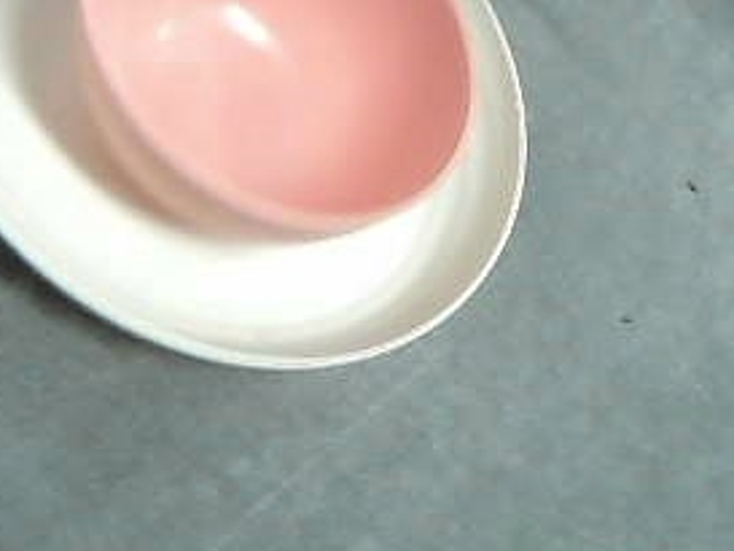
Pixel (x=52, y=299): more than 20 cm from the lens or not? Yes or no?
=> yes
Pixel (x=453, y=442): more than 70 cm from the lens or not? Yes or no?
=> no
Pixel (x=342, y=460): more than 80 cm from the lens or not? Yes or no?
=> no
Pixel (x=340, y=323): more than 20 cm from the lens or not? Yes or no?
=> yes
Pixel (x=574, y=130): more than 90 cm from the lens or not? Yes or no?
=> no
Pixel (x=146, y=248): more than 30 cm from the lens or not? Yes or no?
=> yes
